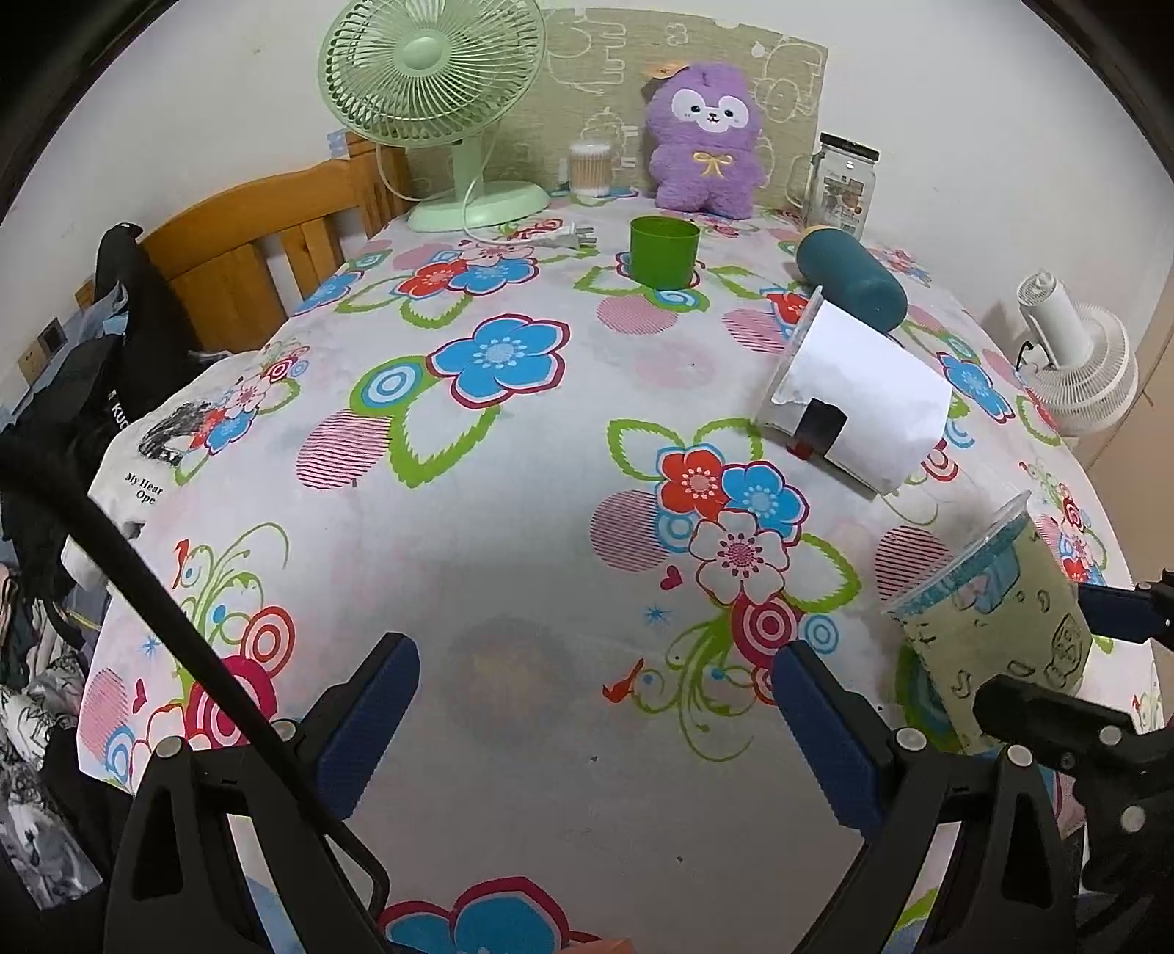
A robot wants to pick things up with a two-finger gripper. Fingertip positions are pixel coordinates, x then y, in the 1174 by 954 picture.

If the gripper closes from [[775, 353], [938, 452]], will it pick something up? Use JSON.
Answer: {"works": true}

